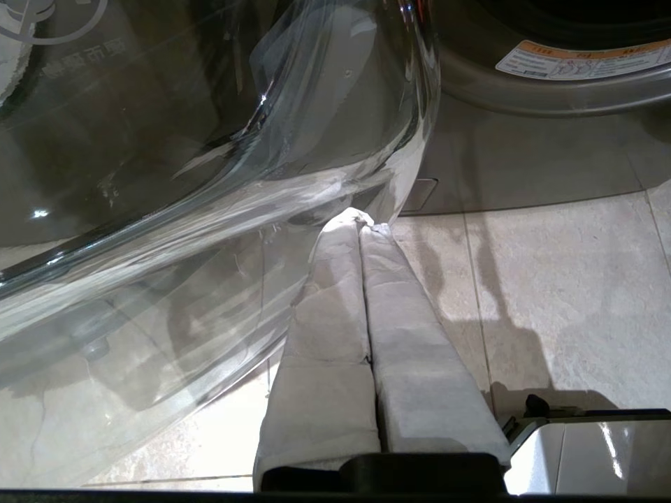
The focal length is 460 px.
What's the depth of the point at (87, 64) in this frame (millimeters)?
395 millimeters
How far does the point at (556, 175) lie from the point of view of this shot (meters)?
0.684 meters
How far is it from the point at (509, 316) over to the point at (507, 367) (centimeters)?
8.3 centimeters
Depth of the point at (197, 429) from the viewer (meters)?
0.684 meters
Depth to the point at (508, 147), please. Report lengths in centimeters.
58.8 centimeters
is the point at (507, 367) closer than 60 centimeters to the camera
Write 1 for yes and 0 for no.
0
